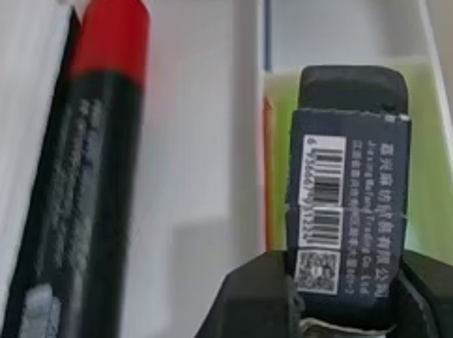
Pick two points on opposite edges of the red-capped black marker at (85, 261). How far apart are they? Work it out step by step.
Actual size: about 1.5 cm
Endpoints: (36, 256), (123, 265)
Size in the image = sqrt((123 - 36)^2 + (265 - 256)^2) = 87 px
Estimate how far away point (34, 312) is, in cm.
12.6
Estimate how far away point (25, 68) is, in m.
0.16
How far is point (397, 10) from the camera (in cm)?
16.8
